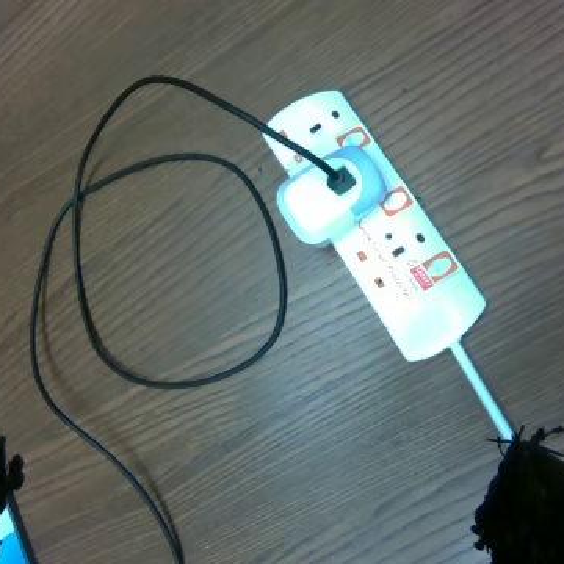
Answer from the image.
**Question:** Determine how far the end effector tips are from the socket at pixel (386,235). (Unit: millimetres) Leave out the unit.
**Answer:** 281

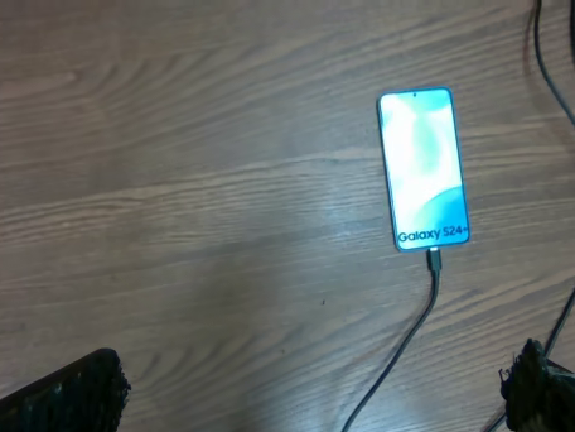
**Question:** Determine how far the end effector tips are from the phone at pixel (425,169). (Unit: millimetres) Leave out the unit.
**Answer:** 343

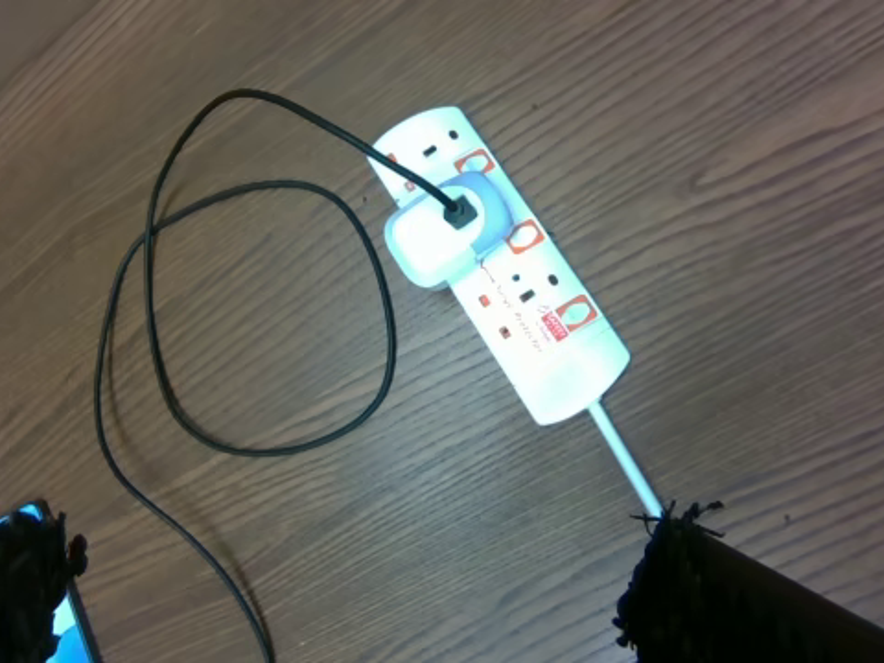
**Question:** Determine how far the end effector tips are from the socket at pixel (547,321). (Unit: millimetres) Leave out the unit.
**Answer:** 275

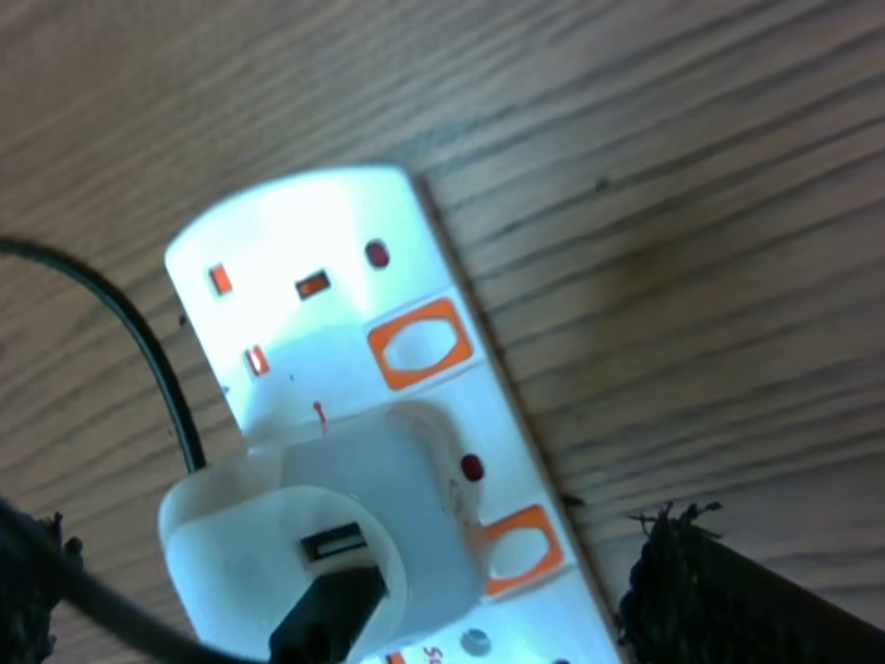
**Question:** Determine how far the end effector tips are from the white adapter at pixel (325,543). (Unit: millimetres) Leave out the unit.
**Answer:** 22

